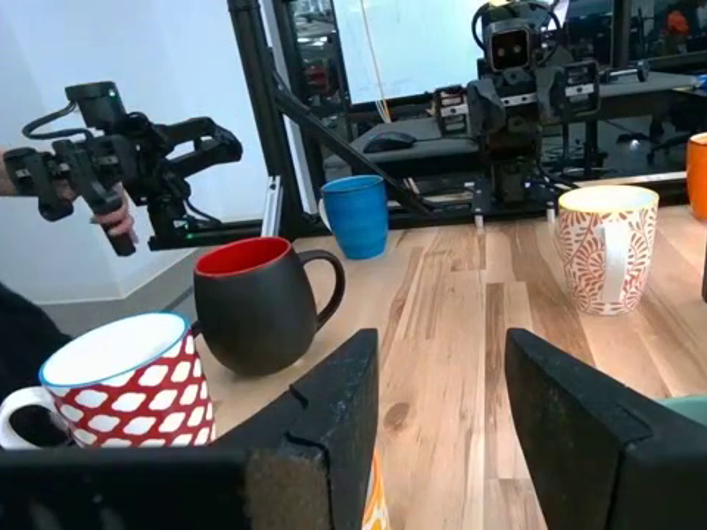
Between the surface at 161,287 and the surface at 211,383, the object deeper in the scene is the surface at 161,287.
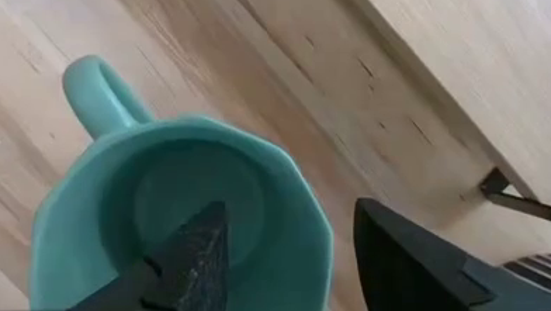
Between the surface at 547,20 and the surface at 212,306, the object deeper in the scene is the surface at 547,20.
